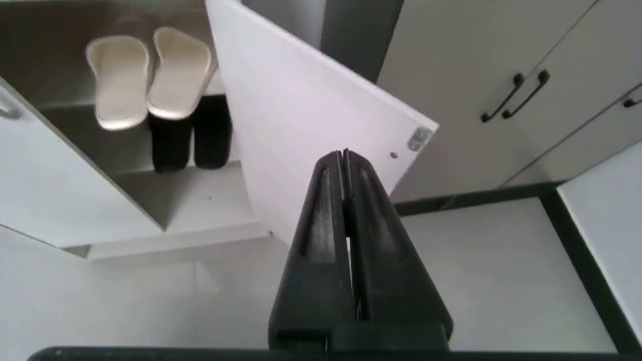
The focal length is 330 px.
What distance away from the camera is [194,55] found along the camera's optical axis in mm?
536

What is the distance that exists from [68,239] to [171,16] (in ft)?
2.20

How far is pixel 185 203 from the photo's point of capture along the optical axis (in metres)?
0.96

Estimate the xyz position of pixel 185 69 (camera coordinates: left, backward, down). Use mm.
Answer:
(215, -530, -175)

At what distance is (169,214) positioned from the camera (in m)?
0.94

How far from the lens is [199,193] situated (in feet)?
3.19

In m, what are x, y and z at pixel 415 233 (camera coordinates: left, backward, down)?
(-0.333, -1.126, 0.188)

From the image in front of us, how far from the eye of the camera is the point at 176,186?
38.27 inches

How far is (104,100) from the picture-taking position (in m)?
0.50

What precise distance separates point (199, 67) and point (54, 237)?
2.160 ft

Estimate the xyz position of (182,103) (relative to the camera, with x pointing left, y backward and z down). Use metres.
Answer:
(0.212, -0.511, -0.116)

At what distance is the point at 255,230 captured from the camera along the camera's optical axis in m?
1.01

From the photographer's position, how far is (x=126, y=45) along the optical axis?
21.30 inches

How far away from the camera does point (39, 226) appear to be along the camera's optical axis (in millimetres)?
764
